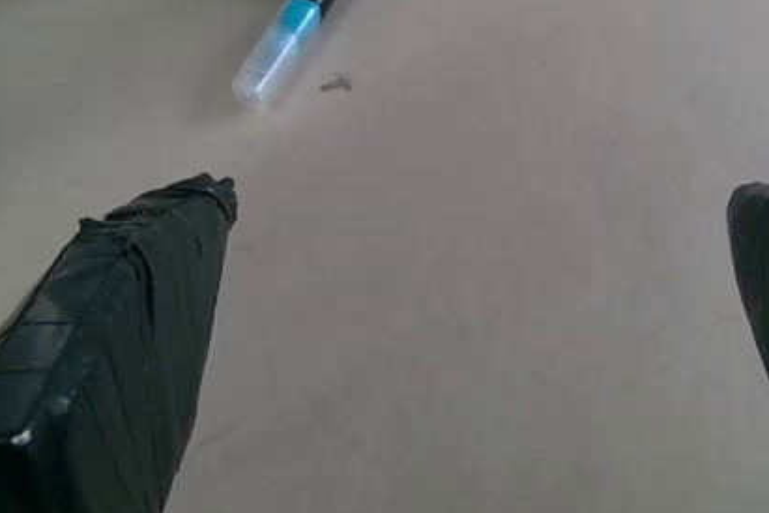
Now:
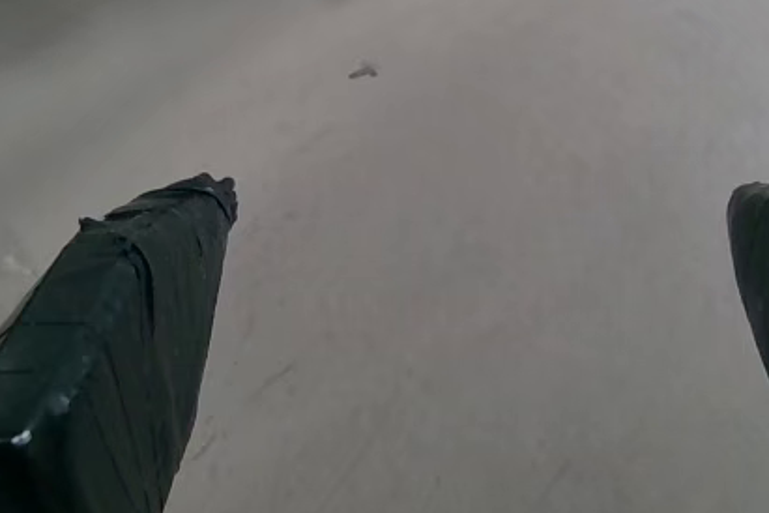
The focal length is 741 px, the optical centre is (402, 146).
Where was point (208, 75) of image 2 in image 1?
[163, 78]
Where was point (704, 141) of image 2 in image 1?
[709, 188]
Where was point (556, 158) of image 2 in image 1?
[546, 199]
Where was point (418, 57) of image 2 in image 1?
[397, 70]
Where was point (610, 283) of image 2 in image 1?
[601, 352]
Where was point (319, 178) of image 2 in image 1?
[281, 208]
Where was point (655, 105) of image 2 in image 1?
[657, 143]
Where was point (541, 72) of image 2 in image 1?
[533, 96]
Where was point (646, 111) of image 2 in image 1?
[646, 149]
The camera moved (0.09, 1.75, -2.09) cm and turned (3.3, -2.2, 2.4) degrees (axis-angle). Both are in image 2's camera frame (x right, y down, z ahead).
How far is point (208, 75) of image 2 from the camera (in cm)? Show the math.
Same point in image 1: (163, 78)
Lens distortion: small
Without the rotation = (163, 78) rotated by (-3.3, 2.2, -2.4) degrees = (193, 131)
Disparity in y = 131 - 75 = 56 px
Pixels from centre = 131 - 146 = -15 px
Depth = (focal length · move down - pixels from centre · move ahead) / disparity = (741 · 1.75 - (-15) · (-2.09)) / 56 = (1296.75 - 31.35) / 56 = 1265.4 / 56 = 22.6 cm
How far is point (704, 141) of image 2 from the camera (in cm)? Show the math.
Same point in image 1: (709, 188)
Lens distortion: small
Without the rotation = (709, 188) rotated by (-3.3, 2.2, -2.4) degrees = (747, 218)
Disparity in y = 218 - 141 = 77 px
Pixels from centre = 218 - 146 = 72 px
Depth = (focal length · move down - pixels from centre · move ahead) / disparity = (741 · 1.75 - 72 · (-2.09)) / 77 = (1296.75 - (-150.48)) / 77 = 1447.23 / 77 = 18.8 cm
